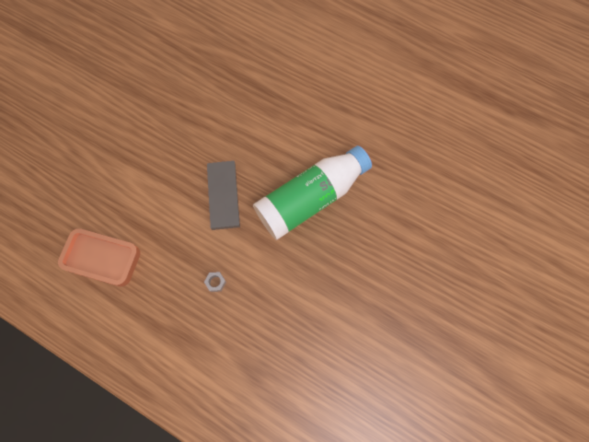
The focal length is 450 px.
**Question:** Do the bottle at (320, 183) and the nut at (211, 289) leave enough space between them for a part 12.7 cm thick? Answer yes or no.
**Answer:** no

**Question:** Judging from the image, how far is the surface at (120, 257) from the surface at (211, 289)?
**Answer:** 10.9 cm

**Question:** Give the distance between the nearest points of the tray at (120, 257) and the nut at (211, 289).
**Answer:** 8.0 cm

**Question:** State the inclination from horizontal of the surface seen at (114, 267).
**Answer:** 0°

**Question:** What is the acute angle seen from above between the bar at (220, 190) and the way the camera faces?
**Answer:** 6°

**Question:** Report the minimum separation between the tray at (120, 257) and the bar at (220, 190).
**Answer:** 8.2 cm

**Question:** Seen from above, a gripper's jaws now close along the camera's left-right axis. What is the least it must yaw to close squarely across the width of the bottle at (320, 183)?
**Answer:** 56°

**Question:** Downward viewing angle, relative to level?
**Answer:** 73°

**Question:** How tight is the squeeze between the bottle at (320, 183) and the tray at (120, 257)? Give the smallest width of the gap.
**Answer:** 13.4 cm

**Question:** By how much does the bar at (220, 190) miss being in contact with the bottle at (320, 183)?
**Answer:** 1.9 cm

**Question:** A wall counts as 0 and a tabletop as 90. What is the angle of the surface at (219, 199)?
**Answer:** 90°

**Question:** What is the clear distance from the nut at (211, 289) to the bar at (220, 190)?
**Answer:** 5.0 cm

